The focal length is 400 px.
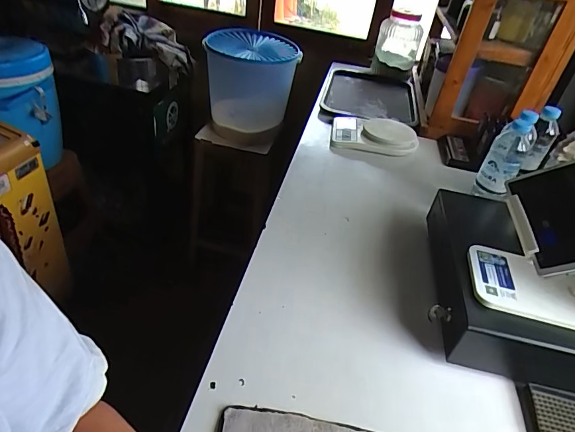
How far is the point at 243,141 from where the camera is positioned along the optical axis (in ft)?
4.98

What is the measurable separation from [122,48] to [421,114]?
106.6 cm

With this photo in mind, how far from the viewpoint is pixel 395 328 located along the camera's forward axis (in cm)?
61.3

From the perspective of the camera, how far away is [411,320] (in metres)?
0.64

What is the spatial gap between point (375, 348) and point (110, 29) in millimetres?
1471

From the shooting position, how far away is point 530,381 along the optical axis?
0.55 m

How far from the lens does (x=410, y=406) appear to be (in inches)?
19.80

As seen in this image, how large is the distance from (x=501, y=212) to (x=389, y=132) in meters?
0.39

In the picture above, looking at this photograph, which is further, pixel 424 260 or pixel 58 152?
pixel 58 152

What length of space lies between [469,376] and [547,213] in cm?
23.9

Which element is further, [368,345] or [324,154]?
[324,154]

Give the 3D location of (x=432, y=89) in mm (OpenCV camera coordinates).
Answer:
(448, -391, 1237)

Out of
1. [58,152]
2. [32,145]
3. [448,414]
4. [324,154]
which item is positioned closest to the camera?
[448,414]

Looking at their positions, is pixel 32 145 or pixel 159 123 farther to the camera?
pixel 159 123

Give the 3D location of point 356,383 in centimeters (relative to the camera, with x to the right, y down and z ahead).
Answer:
(9.1, 22.0, 52.5)

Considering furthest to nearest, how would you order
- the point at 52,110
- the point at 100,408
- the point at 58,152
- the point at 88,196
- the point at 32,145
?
the point at 88,196 > the point at 58,152 > the point at 52,110 > the point at 32,145 > the point at 100,408

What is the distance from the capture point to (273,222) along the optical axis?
0.77 m

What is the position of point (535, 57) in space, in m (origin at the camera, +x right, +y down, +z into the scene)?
(0.649, -0.413, 1.050)

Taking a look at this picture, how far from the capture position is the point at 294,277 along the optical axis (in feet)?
2.25

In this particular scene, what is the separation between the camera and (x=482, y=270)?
0.59 metres

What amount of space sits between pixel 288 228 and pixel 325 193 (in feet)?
0.49

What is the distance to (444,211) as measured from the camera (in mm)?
791

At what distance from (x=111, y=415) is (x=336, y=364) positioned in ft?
0.98
